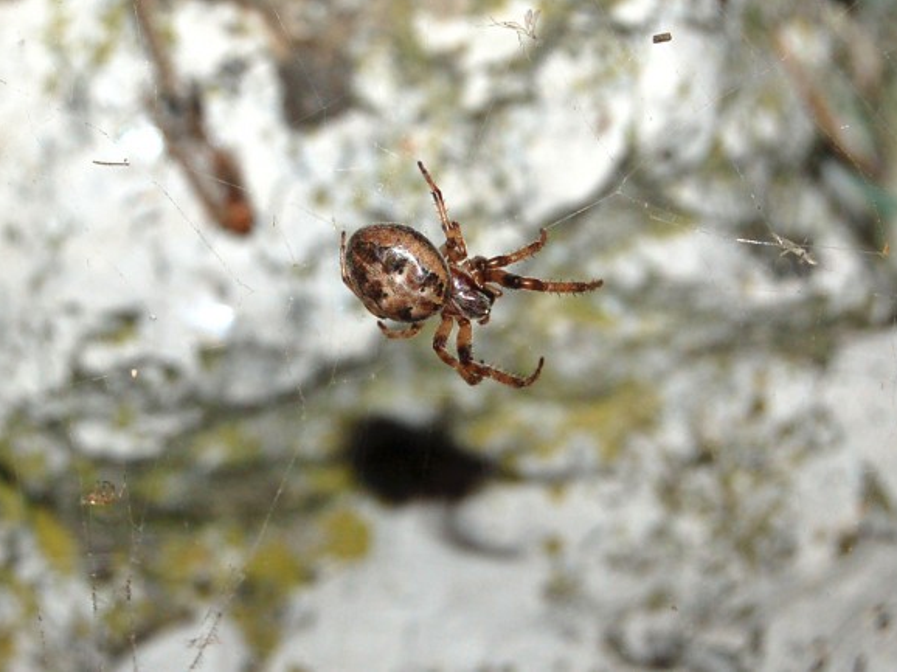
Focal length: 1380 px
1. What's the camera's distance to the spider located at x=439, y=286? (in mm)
About 98 mm
